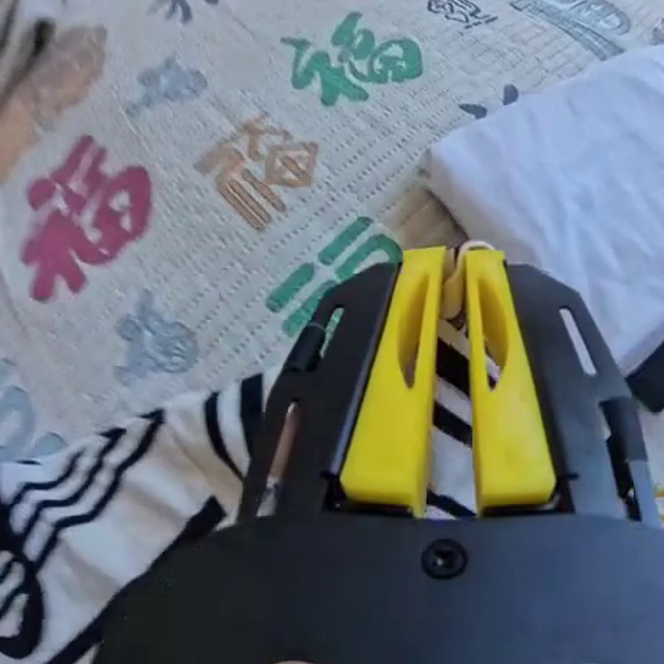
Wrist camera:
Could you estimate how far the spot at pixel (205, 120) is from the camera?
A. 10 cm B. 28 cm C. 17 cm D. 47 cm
B
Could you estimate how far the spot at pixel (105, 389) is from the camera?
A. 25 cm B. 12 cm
A
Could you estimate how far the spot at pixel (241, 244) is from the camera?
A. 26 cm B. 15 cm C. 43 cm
A
